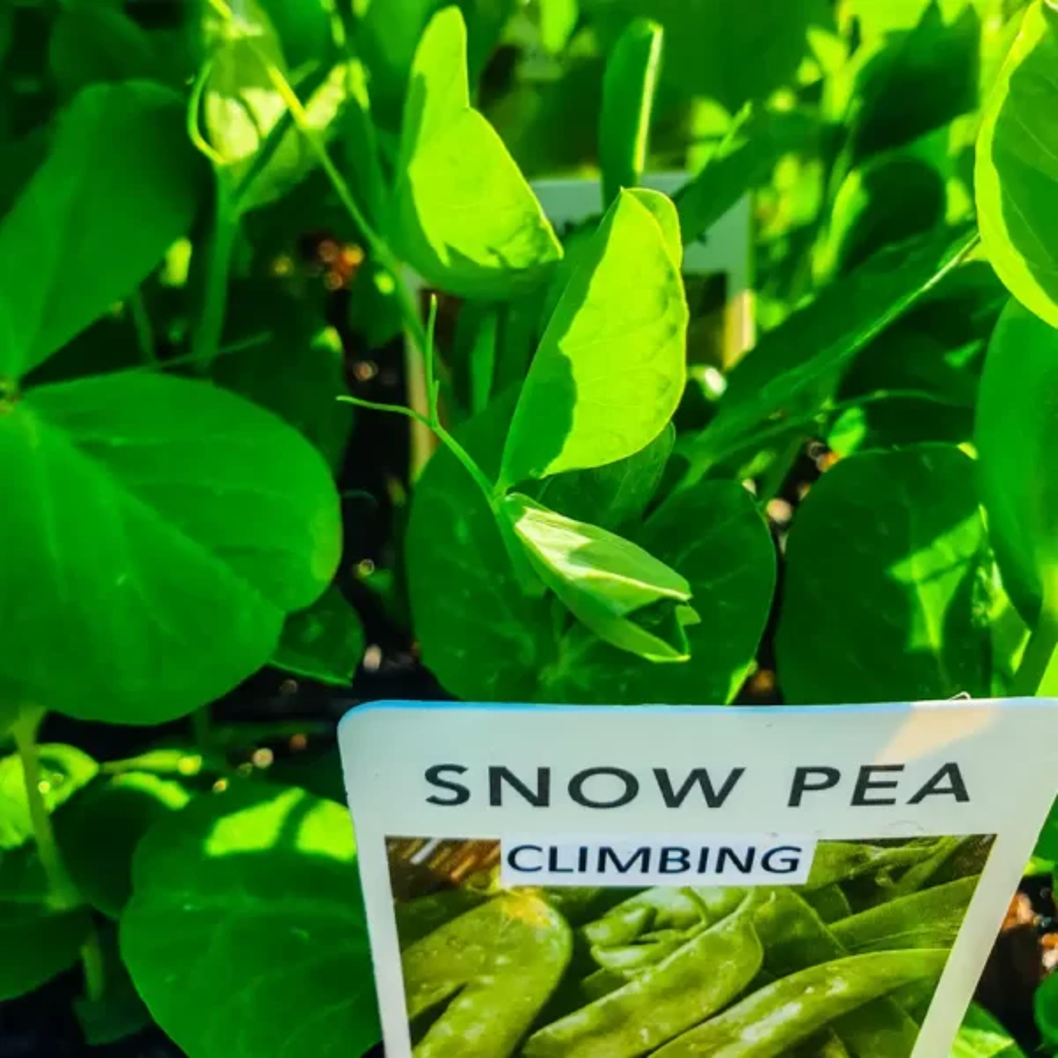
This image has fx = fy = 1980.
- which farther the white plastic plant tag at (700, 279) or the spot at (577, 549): The white plastic plant tag at (700, 279).
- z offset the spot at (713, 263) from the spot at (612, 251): 111 millimetres.
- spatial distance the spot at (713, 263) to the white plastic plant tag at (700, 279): 5 millimetres.
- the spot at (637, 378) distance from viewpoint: 206 millimetres.
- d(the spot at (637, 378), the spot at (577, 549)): 19 millimetres.
